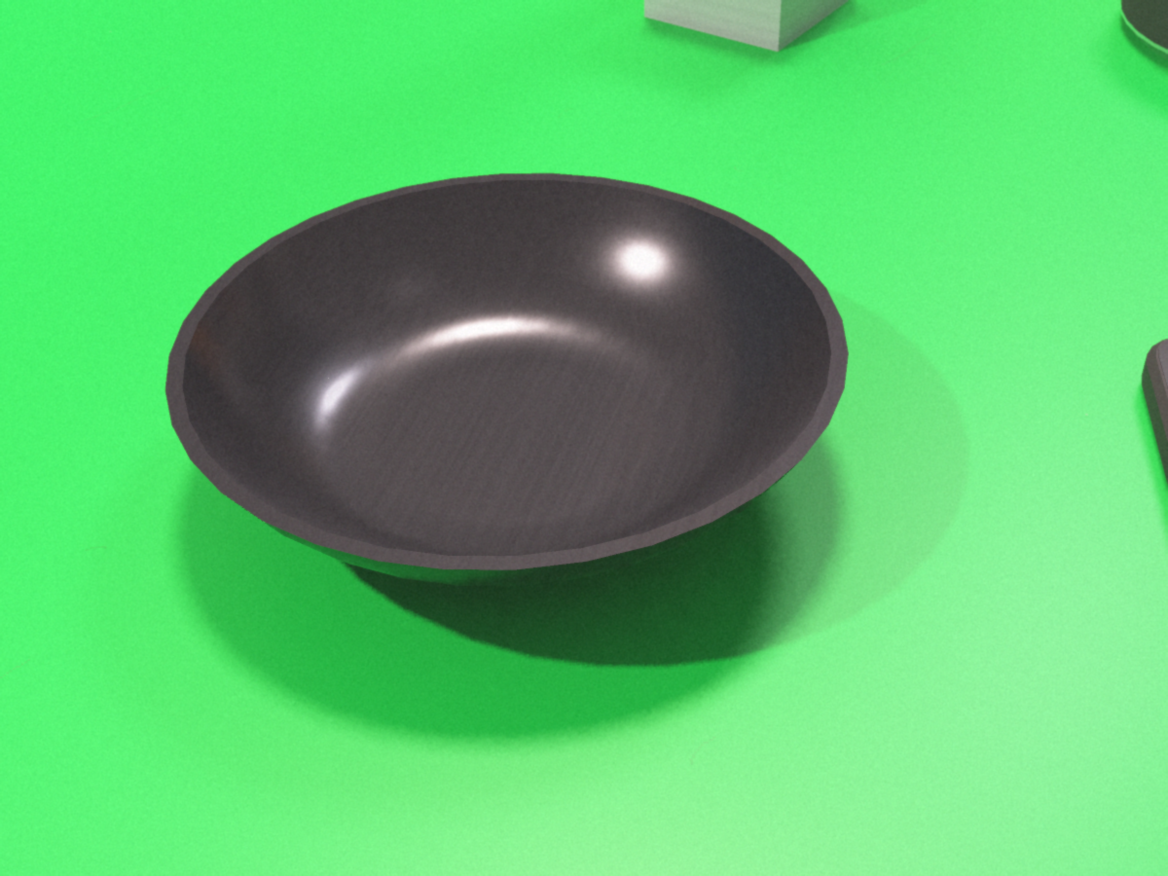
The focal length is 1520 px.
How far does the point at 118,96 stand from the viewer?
1.348 ft

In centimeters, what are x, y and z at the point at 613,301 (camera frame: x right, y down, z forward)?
(0.6, -2.8, 31.1)

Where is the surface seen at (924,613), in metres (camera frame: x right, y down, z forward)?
(0.057, 0.029, 0.252)

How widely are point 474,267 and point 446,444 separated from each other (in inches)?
1.93

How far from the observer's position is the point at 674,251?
30.8 cm

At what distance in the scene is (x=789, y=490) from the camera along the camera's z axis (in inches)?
10.92

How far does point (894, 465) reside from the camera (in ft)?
0.925

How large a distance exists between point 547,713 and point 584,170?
17.4 cm

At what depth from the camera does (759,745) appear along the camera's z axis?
23.1 centimetres

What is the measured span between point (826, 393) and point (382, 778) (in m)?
0.097

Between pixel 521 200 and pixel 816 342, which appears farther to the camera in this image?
pixel 521 200

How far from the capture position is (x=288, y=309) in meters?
0.297

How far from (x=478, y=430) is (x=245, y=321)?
4.9cm

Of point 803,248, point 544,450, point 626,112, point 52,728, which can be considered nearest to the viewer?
point 52,728

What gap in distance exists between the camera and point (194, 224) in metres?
0.357

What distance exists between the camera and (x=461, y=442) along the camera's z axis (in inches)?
11.18

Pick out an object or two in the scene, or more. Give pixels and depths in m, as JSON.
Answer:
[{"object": "bowl", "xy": [507, 377], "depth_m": 0.300}]

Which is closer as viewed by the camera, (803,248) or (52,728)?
(52,728)
